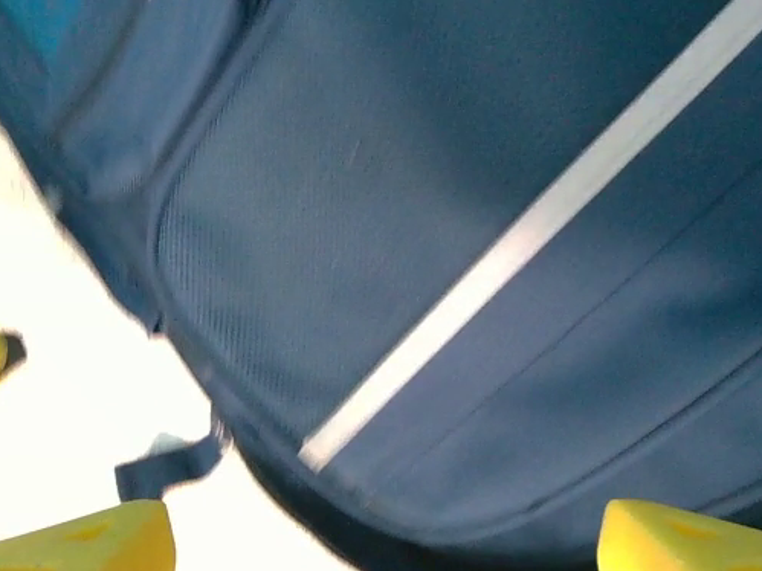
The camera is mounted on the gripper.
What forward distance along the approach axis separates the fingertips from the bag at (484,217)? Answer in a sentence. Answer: The forward offset of the bag from the gripper's fingertips along the gripper's pointing direction is 9.2 cm.
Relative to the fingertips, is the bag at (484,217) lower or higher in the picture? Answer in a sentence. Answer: The bag at (484,217) is higher in the picture.
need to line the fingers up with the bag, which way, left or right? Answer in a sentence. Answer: The side of the gripper that the bag is on is the right.
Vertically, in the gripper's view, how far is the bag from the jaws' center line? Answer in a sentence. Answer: In the eye-in-hand camera, the up/down gap between the gripper's aim and the bag is 2.1 cm up.
